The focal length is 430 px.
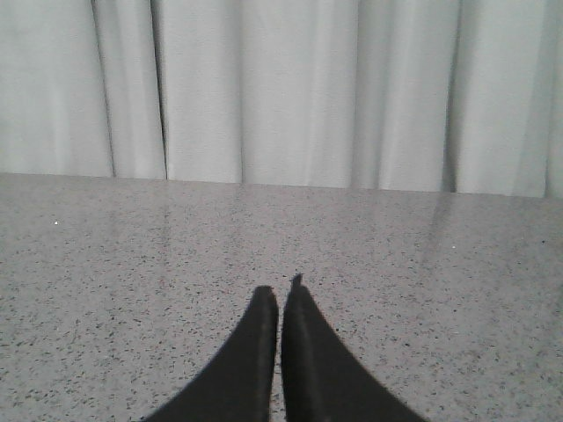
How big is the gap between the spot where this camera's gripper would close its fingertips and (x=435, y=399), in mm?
172

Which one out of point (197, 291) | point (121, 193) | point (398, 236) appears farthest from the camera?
point (121, 193)

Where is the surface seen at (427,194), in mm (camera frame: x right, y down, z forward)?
(206, 2, 619)

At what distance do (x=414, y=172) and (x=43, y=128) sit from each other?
53.0cm

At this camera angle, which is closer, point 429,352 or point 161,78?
point 429,352

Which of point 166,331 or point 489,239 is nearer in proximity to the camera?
point 166,331

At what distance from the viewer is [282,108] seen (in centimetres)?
62.2

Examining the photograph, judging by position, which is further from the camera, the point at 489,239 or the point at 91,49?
the point at 91,49

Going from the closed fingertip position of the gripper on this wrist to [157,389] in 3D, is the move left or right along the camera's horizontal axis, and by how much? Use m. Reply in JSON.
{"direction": "left", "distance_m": 0.068}

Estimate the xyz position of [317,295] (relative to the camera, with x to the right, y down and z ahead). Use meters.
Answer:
(0.027, 0.080, 0.341)

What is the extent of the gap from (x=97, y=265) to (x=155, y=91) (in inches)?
11.78

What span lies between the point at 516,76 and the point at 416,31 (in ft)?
0.501

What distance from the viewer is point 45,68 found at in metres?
0.583

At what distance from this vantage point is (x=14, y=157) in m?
0.624

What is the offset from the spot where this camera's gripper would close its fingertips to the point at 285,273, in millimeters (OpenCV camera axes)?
(3, 36, 256)

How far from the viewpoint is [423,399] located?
0.242m

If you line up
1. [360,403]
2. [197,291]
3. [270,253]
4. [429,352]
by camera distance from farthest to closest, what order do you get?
[270,253], [197,291], [429,352], [360,403]

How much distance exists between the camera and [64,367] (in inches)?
9.94

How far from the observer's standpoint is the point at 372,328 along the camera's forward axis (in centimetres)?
30.4

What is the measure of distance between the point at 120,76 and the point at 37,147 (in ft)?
0.523

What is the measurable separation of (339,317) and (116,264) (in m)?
0.197

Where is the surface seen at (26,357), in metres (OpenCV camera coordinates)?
(-0.151, 0.097, 0.259)

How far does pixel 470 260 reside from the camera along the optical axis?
1.375ft

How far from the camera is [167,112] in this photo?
599 millimetres

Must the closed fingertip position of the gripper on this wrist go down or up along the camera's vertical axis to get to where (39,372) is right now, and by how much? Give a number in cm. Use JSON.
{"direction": "down", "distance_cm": 6.9}

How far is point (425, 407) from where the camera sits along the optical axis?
23.7 centimetres
